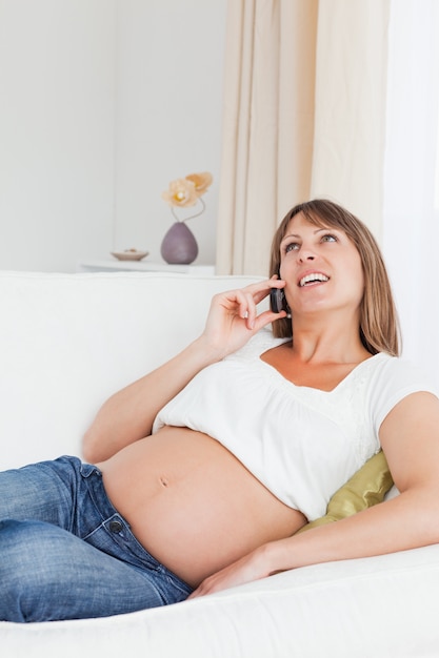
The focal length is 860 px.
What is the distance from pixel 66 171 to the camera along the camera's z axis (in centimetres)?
441

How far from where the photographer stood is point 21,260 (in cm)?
430

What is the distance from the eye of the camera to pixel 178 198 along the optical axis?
11.1ft

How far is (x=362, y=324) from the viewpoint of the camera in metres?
1.67

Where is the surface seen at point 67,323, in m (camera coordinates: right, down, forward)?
(-0.31, -0.01, 1.75)

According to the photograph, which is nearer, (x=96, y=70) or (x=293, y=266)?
(x=293, y=266)

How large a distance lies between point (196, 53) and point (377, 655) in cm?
341

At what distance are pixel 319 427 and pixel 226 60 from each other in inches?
80.0

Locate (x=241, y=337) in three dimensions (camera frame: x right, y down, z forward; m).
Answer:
(0.04, 0.02, 1.73)

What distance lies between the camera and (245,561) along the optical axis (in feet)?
3.95

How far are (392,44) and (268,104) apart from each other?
569 mm

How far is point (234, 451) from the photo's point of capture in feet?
4.71

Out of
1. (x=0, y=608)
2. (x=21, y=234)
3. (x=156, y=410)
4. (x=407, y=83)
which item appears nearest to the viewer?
(x=0, y=608)

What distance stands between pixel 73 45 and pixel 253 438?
11.3ft

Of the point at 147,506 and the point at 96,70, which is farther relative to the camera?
the point at 96,70

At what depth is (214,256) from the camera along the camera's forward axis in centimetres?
387

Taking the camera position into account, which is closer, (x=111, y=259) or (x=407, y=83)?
(x=407, y=83)

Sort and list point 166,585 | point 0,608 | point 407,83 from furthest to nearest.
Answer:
point 407,83
point 166,585
point 0,608

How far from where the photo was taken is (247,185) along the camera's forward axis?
3.06 metres

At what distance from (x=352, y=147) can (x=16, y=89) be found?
2.26m

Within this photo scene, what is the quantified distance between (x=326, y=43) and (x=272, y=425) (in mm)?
1543

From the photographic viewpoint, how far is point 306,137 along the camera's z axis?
2838mm

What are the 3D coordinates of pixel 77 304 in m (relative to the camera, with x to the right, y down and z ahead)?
(-0.29, -0.05, 1.78)
